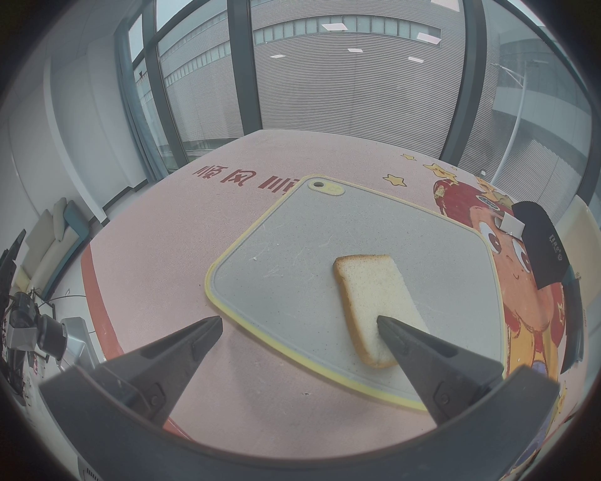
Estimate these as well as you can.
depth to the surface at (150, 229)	17.1 centimeters
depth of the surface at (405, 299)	9.7 centimeters
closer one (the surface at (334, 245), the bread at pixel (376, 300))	the bread at pixel (376, 300)
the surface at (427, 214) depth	16.9 centimeters
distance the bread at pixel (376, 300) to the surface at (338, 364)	4.6 centimeters
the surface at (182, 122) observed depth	148.5 centimeters
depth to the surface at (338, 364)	8.1 centimeters
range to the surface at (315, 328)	9.6 centimeters
